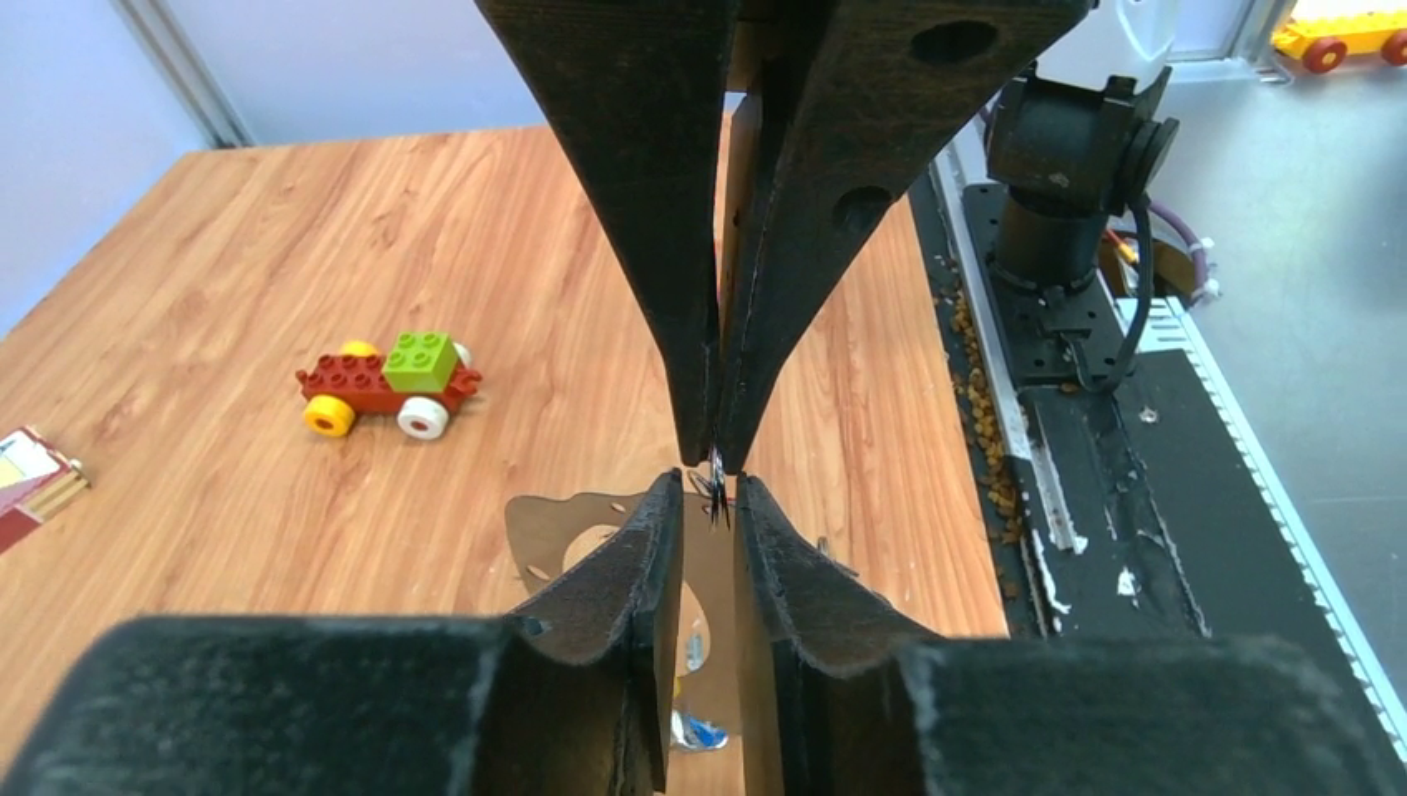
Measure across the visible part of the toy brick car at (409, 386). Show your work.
Physical size ≈ 11.1 cm
Opposite edges: (302, 393), (479, 382)
Apparent size = √((479 − 302)² + (393 − 382)²) = 177 px
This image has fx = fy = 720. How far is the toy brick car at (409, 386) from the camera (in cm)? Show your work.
Distance = focal length × physical size / apparent size = 720 × 11.1 / 177 = 45.2 cm
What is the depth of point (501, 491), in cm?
41.1
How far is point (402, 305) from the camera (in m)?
0.530
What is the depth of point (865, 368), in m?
0.445
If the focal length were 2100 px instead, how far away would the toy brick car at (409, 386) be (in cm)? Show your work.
Distance = focal length × physical size / apparent size = 2100 × 11.1 / 177 = 131.7 cm
